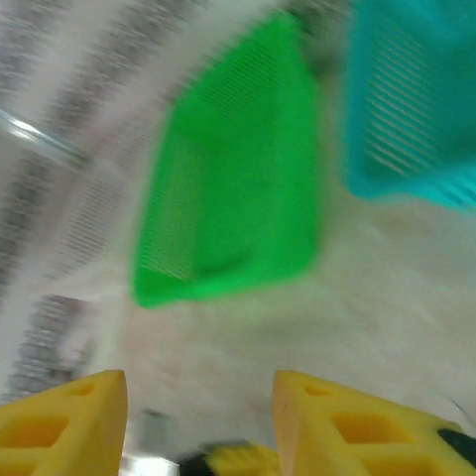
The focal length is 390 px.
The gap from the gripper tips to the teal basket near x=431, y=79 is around 39.8 centimeters.
